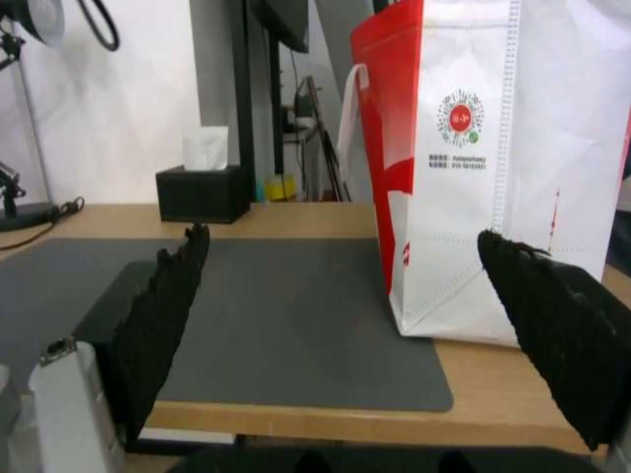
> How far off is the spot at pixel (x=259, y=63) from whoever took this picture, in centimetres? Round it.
Approximately 128 cm.
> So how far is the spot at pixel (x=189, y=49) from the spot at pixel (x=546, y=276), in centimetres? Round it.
They're about 98 cm apart.
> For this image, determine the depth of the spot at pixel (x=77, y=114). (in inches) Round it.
It's roughly 38 in from the lens.
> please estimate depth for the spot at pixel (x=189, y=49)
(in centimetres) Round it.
The depth is 89 cm.
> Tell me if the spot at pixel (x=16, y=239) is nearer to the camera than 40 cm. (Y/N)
N
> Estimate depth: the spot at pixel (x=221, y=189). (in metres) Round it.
It's 0.77 m away.
